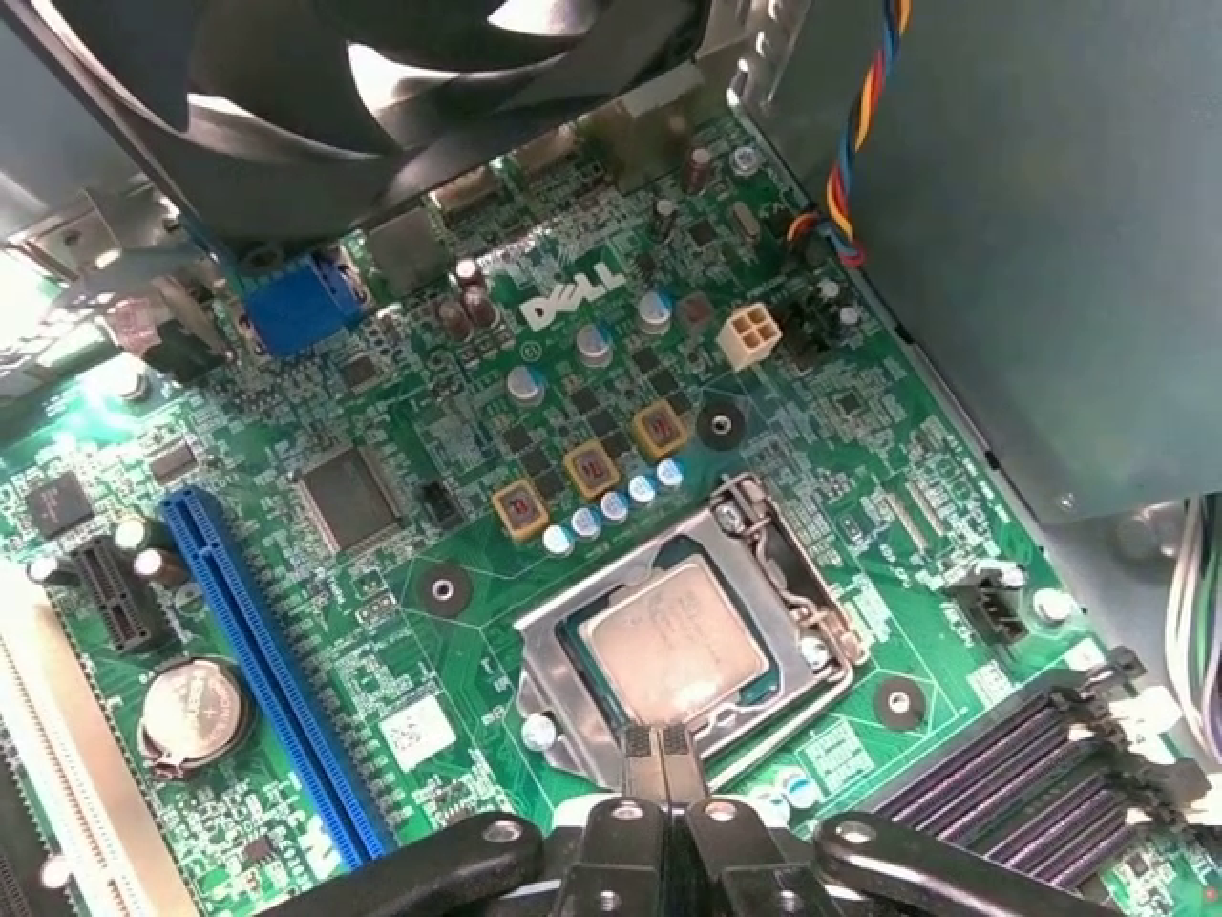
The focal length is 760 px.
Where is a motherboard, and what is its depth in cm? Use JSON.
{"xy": [617, 476], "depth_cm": 16.9}
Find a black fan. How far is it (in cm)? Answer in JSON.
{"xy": [287, 167], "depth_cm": 11.6}
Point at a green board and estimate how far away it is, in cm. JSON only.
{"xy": [888, 501], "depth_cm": 18.0}
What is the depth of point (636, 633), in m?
0.165
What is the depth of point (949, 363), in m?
0.189
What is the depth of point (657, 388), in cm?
18.1
